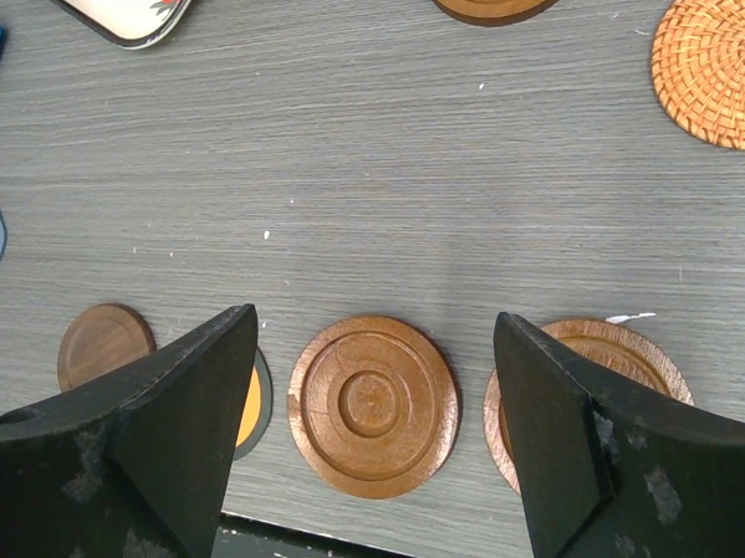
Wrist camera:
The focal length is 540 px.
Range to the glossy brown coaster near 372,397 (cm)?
33.2 cm
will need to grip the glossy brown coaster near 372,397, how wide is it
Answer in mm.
108 mm
